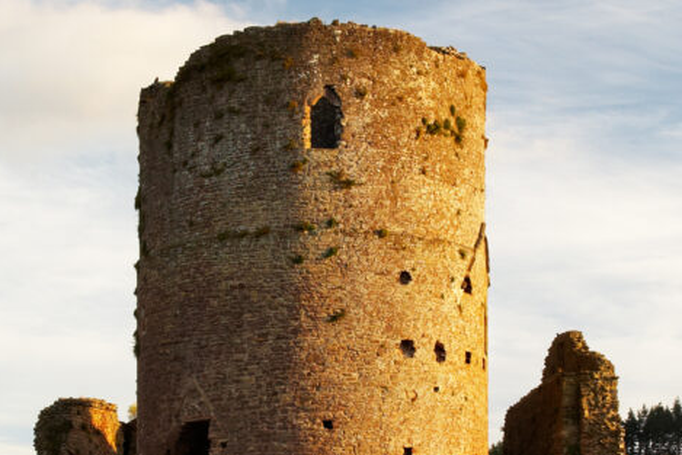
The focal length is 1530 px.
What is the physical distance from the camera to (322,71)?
2770 centimetres

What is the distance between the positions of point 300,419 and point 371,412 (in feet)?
4.08

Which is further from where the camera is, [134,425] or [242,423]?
[134,425]

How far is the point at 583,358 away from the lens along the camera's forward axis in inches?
1139

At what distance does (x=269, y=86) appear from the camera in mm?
27685

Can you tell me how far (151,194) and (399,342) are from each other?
571cm

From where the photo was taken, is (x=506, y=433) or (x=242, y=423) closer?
(x=242, y=423)

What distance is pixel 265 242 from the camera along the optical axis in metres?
26.8

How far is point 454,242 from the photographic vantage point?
28044 mm

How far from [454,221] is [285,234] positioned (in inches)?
132

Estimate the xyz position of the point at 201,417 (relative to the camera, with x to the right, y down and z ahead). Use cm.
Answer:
(-244, 333, 2670)

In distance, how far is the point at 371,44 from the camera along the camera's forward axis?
2815cm

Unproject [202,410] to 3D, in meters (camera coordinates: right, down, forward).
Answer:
(-2.42, 3.20, 26.70)

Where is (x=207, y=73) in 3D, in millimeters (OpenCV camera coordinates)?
(-2464, -2837, 28307)

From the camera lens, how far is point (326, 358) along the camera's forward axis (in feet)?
86.0

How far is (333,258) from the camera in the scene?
87.5 feet

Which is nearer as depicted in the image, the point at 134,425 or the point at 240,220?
the point at 240,220

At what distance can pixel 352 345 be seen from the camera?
26408 mm

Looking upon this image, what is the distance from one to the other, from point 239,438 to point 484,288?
5.79 meters

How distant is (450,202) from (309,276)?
3.29m

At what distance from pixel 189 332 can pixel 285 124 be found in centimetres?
407
